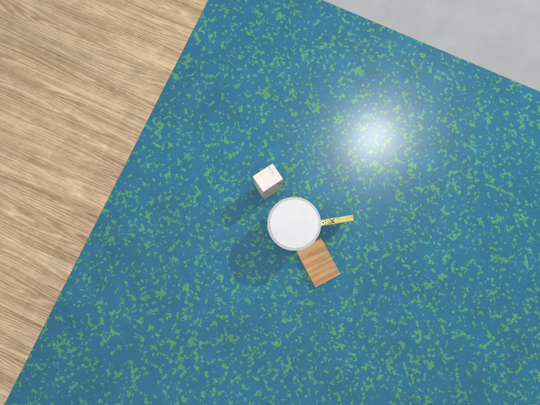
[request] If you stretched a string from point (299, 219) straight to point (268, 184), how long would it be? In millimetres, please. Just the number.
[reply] 66
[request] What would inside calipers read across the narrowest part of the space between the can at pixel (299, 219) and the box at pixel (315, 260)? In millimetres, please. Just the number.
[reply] 4
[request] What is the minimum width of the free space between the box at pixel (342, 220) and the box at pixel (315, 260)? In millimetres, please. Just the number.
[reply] 19
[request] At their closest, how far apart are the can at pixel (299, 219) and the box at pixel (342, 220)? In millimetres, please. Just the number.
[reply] 4
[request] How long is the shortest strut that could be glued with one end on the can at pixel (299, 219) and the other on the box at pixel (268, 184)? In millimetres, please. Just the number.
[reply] 24
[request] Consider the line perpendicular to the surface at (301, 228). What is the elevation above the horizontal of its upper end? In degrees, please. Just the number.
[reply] 90
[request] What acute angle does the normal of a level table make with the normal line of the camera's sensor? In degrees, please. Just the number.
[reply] 6
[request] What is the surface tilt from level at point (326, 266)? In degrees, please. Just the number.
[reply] 0
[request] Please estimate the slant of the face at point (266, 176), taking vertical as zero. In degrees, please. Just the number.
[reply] 90
